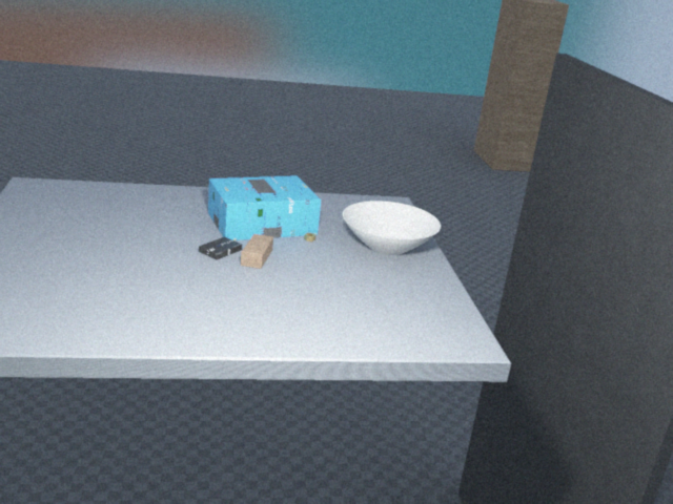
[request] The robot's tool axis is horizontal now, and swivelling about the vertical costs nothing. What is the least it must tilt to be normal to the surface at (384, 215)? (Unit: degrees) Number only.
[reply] 44
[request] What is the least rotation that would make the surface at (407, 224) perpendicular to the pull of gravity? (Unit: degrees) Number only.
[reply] 44
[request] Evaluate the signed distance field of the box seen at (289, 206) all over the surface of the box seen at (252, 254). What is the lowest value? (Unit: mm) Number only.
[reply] 27
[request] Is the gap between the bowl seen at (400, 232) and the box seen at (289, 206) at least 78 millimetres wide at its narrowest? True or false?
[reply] False.
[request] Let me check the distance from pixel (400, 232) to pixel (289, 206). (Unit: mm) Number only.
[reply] 186
